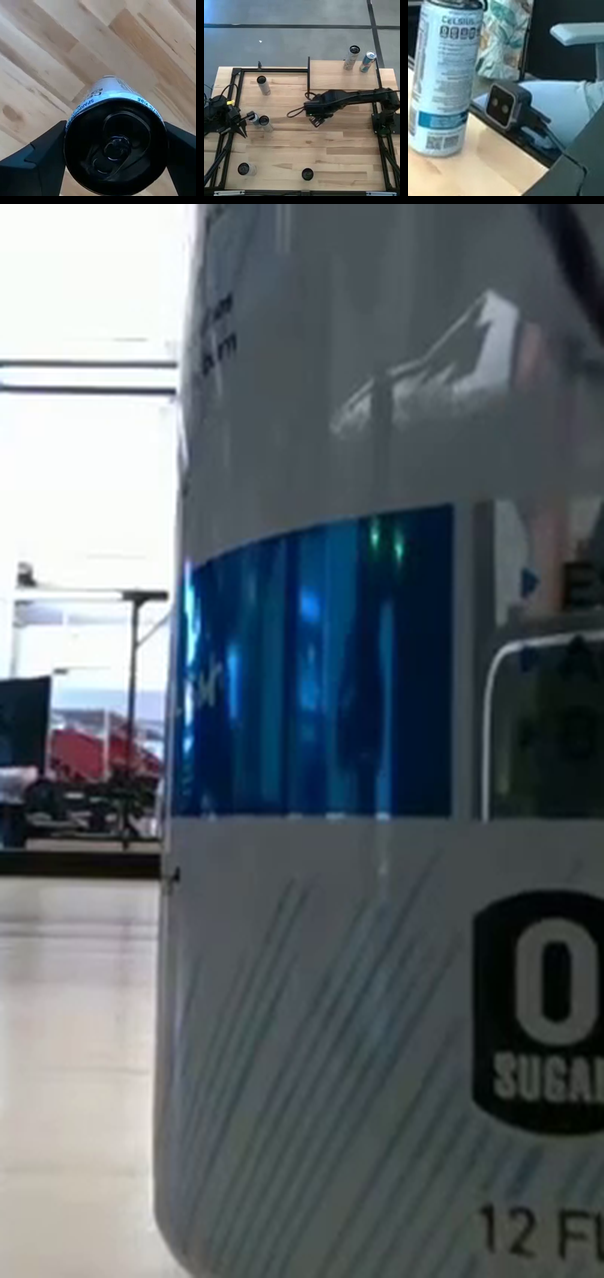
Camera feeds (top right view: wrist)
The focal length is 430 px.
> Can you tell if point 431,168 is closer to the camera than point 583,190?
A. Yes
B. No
B.
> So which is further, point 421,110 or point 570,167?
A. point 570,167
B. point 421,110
B.
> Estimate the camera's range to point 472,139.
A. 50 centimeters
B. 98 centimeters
A.
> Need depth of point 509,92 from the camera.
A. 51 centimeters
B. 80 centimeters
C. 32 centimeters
A.
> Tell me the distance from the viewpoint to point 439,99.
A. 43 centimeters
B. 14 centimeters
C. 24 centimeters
A.
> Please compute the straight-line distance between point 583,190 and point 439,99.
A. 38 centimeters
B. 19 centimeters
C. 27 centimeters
A.
